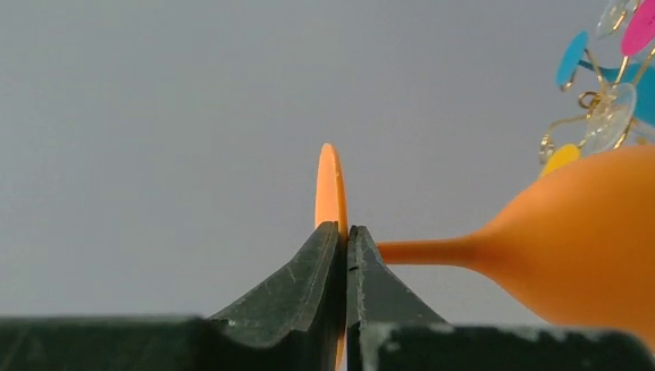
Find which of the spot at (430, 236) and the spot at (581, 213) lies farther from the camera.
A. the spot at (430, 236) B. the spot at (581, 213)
A. the spot at (430, 236)
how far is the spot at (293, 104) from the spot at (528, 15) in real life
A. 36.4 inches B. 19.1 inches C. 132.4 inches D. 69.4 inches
B. 19.1 inches
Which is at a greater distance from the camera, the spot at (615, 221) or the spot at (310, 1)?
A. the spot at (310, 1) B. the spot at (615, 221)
A. the spot at (310, 1)
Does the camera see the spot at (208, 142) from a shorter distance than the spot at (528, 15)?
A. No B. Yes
B. Yes
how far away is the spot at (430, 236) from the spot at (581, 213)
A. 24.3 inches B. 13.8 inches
A. 24.3 inches
